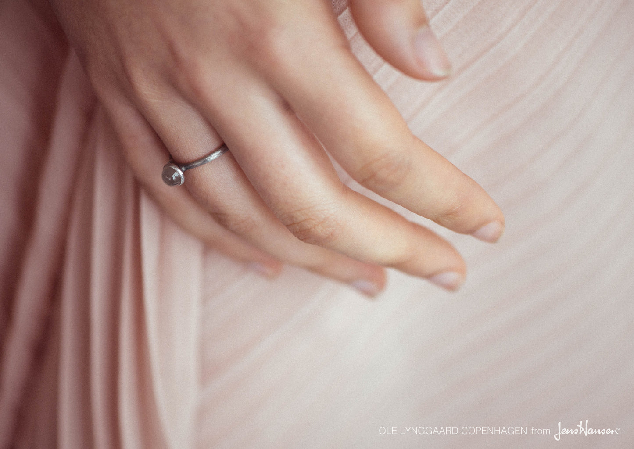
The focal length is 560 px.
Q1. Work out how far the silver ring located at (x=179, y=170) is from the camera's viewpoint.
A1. approximately 164 mm

